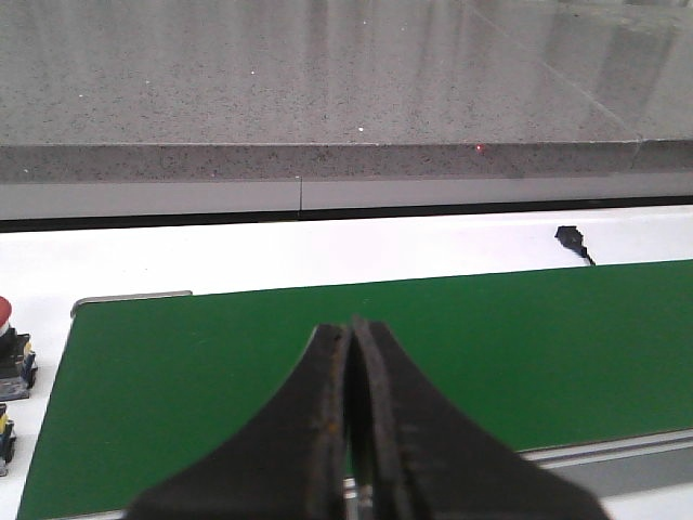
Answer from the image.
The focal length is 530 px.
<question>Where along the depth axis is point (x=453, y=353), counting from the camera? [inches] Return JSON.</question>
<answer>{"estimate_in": 14.4}</answer>
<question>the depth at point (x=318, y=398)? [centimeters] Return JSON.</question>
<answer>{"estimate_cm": 7.9}</answer>
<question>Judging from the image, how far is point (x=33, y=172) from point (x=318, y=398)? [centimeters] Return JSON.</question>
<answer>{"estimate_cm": 52.1}</answer>
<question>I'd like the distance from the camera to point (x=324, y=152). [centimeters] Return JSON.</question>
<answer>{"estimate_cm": 54.0}</answer>
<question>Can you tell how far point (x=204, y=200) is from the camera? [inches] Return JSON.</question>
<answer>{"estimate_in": 22.1}</answer>
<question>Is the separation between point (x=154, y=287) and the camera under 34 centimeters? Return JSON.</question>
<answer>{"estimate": false}</answer>
